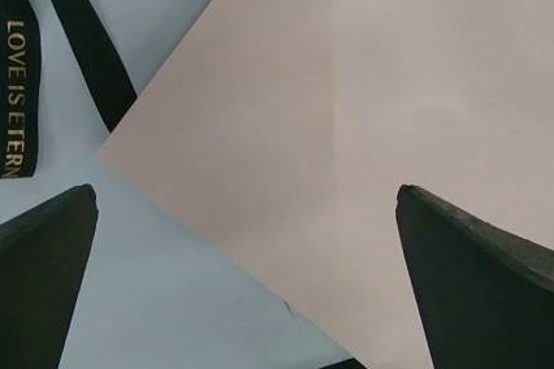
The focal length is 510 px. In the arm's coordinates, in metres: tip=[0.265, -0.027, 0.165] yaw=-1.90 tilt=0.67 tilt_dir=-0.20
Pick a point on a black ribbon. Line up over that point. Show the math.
Black ribbon: pixel (3, 133)
Going straight down, the gripper lands at: (275, 110)
Gap right in the picture ≈ -0.158 m
Gap up in the picture ≈ -0.014 m
Picture right, in the arm's axes = (cos(yaw), sin(yaw)) = (cos(-1.90), sin(-1.90)) = (-0.323, -0.946)
Picture up, in the arm's axes = (-sin(yaw), cos(yaw)) = (0.946, -0.323)
Move = gap right × picture right + gap up × picture up = -0.158 × (-0.323, -0.946) + (-0.014) × (0.946, -0.323) = (0.038, 0.154) m
New position = tip + move = (0.265, -0.027) + (0.038, 0.154) = (0.303, 0.127) m
Distance to move = √(0.038² + 0.154²) = 0.159 m
Lined up to begin with (within 0.02 m)? 0.159 ≥ 0.02, so no
